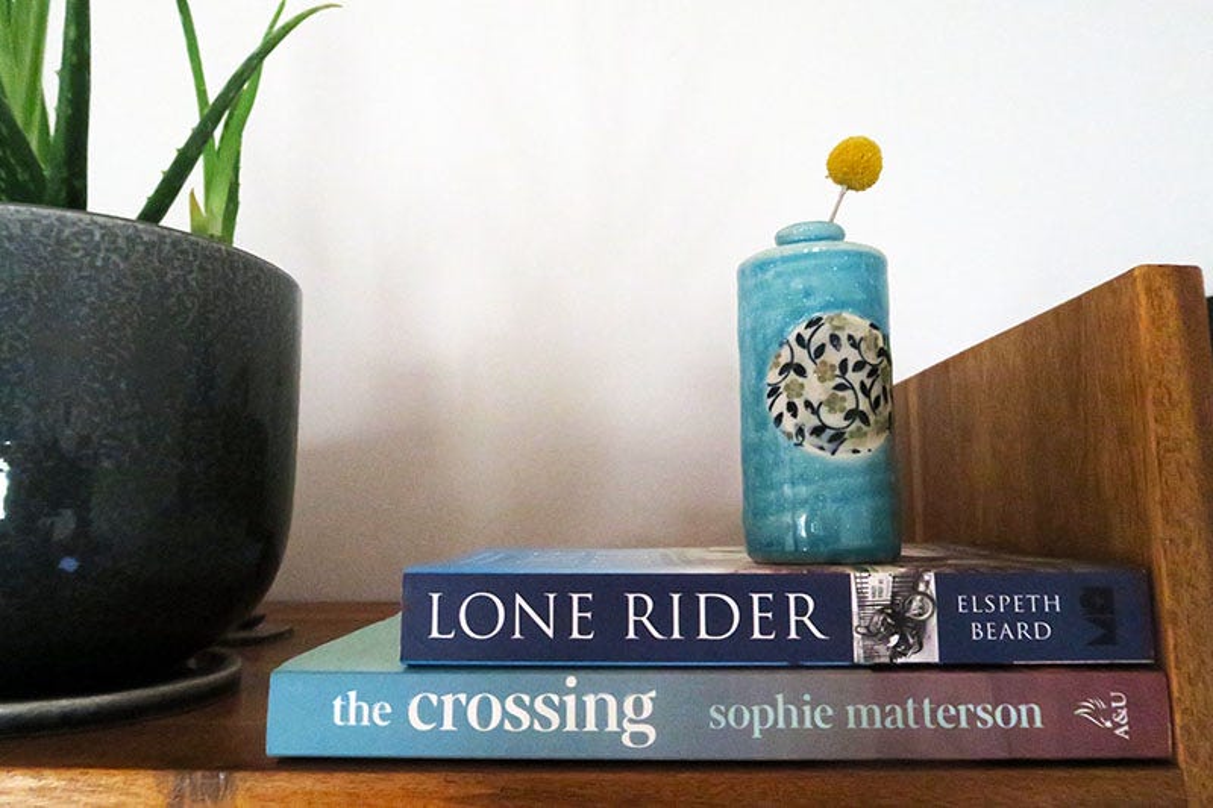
<question>Hey, how wide's the turquoise ceramic vase? (in mm)</question>
<answer>44 millimeters.</answer>
<question>Which is at less depth: the turquoise ceramic vase or the hardcover book with navy cover?</question>
<answer>The hardcover book with navy cover.</answer>
<question>how long is the turquoise ceramic vase
(in mm)</question>
<answer>102 millimeters.</answer>
<question>How long does the hardcover book with navy cover measure from end to end? (in mm)</question>
<answer>190 millimeters.</answer>
